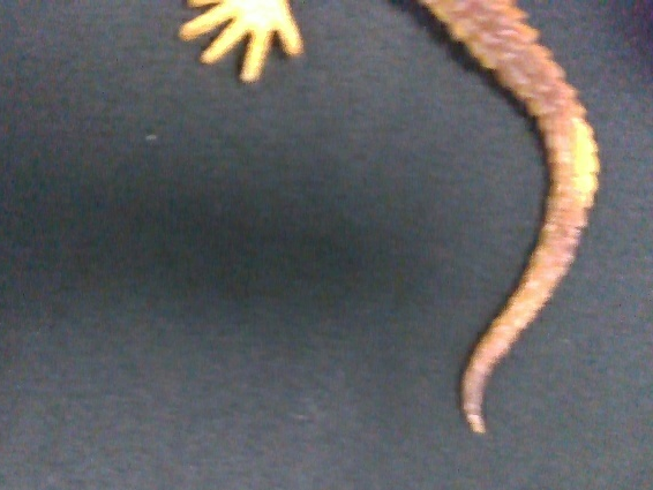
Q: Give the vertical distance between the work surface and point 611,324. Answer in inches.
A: approx. 0.0 in
